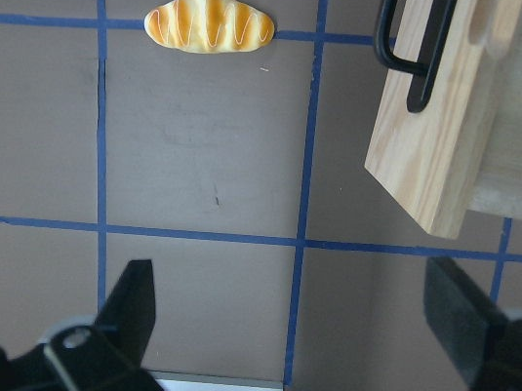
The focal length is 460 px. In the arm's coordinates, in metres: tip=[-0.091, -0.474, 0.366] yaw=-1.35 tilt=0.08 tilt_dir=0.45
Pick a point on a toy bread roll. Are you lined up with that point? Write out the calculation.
Toy bread roll: at (210, 20)
Spot straight below the gripper: (280, 149)
Gap right in the picture ≈ -0.068 m
Gap up in the picture ≈ 0.132 m
Picture right, in the arm's axes = (cos(yaw), sin(yaw)) = (cos(-1.35), sin(-1.35)) = (0.219, -0.976)
Picture up, in the arm's axes = (-sin(yaw), cos(yaw)) = (0.976, 0.219)
Move = gap right × picture right + gap up × picture up = -0.068 × (0.219, -0.976) + 0.132 × (0.976, 0.219) = (0.114, 0.095) m
Target = tip + move = (-0.091, -0.474) + (0.114, 0.095) = (0.023, -0.379) m
Length of the move = √(0.114² + 0.095²) = 0.148 m
Lined up (within 0.02 m)? 0.148 ≥ 0.02, so no
